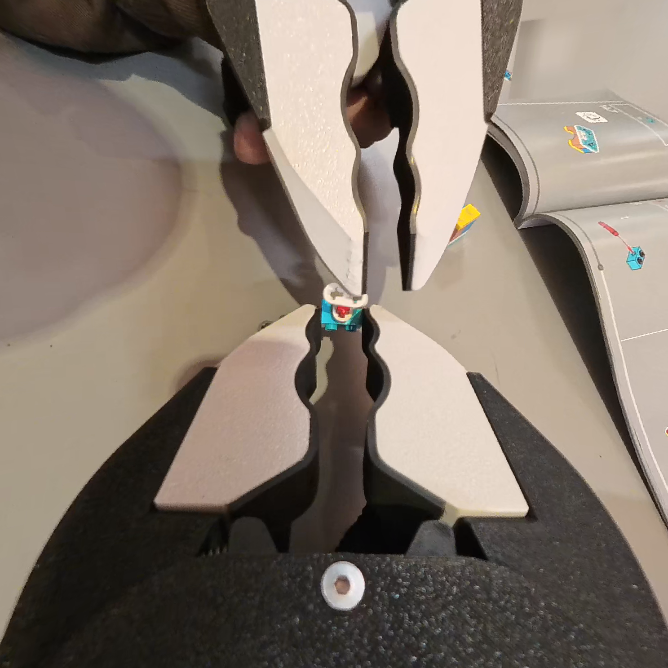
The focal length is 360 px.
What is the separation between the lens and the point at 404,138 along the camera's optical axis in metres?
0.114

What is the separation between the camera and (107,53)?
0.212 m

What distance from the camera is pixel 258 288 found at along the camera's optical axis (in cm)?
17.7

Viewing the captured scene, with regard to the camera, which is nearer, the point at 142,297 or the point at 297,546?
the point at 297,546

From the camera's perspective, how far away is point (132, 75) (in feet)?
0.706

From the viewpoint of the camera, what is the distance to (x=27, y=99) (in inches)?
7.79

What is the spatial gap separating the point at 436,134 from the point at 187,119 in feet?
0.541

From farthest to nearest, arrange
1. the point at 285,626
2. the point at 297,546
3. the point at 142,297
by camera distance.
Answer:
the point at 142,297
the point at 297,546
the point at 285,626

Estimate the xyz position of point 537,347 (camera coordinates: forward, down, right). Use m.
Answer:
(0.187, 0.007, 0.107)

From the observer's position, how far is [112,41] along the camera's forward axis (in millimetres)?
196

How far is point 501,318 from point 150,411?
0.568ft

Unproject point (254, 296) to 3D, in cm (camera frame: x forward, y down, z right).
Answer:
(17.5, -1.8, -3.8)

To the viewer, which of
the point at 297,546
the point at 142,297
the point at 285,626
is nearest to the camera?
the point at 285,626

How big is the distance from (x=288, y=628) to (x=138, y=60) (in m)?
0.289

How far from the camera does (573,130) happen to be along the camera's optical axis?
0.718ft

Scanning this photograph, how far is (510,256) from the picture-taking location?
0.207m

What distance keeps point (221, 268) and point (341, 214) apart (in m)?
0.089

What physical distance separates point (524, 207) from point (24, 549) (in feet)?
0.896

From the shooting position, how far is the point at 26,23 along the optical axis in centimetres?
18.1

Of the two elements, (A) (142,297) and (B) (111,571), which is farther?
(A) (142,297)

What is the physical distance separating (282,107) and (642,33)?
0.432m

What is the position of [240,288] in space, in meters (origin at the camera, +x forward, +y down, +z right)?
(0.175, -0.022, -0.045)

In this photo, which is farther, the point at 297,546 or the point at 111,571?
the point at 297,546
